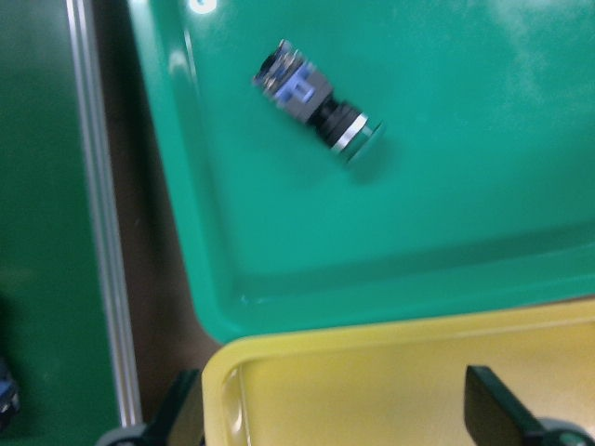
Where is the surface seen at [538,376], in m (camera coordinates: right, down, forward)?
(0.161, 0.107, 0.293)

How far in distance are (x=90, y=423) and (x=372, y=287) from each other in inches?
7.45

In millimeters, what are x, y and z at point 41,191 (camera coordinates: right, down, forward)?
(-147, -16, 241)

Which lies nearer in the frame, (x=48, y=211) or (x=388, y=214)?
(x=48, y=211)

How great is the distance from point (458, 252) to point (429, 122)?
8.9cm

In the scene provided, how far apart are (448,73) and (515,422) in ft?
0.739

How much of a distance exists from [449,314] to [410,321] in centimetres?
2.4

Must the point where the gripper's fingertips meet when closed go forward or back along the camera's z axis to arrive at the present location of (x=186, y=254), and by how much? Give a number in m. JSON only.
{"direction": "forward", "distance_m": 0.089}

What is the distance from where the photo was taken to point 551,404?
0.973 ft

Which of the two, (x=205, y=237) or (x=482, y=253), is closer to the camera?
(x=205, y=237)

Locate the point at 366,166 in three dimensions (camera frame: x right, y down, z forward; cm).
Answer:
(4.2, -3.5, 28.4)

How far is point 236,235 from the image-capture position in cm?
27.4

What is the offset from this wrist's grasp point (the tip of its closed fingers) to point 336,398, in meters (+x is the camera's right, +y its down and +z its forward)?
(0.012, 0.064, 0.139)

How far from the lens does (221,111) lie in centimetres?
27.4

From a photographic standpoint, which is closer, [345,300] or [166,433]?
[166,433]

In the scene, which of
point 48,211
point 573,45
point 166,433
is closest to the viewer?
point 166,433

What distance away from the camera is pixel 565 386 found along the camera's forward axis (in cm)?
29.4

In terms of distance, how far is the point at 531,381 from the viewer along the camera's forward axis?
29.4 cm

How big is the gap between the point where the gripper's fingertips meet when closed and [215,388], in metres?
0.120

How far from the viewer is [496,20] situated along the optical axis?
272 mm

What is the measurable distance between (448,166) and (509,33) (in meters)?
0.092

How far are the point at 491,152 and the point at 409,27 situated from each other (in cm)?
9.7

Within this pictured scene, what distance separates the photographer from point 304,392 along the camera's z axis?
296 mm

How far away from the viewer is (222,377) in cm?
25.5

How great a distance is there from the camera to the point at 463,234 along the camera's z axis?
0.291 m

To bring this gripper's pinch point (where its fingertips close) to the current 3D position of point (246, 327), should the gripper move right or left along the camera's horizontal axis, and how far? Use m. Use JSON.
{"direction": "left", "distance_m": 0.045}

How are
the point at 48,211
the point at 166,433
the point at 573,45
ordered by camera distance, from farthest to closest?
the point at 573,45 → the point at 48,211 → the point at 166,433
